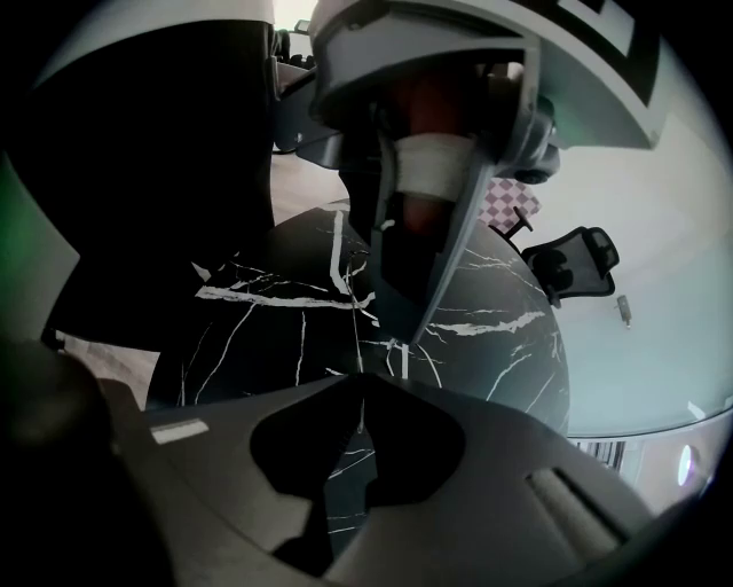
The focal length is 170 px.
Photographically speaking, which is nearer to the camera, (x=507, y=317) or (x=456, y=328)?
(x=456, y=328)

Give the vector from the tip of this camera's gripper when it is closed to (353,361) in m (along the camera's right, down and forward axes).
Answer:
(-0.004, 0.007, 0.027)

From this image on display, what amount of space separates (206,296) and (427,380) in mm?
209

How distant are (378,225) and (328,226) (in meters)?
0.117

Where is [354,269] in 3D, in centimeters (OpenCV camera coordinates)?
(-1.2, -1.8, 16.5)

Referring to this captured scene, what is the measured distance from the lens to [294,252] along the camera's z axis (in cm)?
15.0

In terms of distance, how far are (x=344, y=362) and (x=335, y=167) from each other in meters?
0.136

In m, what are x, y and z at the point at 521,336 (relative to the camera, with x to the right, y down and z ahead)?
(0.268, 0.083, 0.231)

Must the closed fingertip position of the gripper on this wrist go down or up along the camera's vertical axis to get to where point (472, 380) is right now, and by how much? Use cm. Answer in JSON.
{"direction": "down", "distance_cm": 5.2}

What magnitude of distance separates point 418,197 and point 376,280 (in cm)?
4.5

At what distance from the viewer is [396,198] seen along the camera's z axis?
6.9 cm

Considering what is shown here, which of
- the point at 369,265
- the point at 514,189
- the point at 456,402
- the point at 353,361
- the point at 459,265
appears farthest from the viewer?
the point at 514,189

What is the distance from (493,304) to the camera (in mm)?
227

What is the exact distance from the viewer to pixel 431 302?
0.253ft

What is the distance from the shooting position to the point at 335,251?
0.542ft

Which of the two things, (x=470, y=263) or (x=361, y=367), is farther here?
(x=470, y=263)

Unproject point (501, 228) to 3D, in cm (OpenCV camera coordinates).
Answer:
(102.1, -45.4, 106.8)

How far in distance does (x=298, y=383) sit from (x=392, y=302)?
92 millimetres

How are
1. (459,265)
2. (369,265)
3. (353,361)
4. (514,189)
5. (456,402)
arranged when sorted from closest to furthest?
1. (456,402)
2. (353,361)
3. (369,265)
4. (459,265)
5. (514,189)

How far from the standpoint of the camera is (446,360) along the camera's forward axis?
163 millimetres

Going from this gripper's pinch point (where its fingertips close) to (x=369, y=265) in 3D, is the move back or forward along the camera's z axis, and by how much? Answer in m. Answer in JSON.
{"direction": "forward", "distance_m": 0.067}

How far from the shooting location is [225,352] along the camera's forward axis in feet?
0.332

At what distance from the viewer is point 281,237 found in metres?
0.151

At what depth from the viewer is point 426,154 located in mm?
52

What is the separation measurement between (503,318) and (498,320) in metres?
0.017

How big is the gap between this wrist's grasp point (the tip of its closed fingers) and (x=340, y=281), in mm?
79

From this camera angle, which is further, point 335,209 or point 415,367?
point 335,209
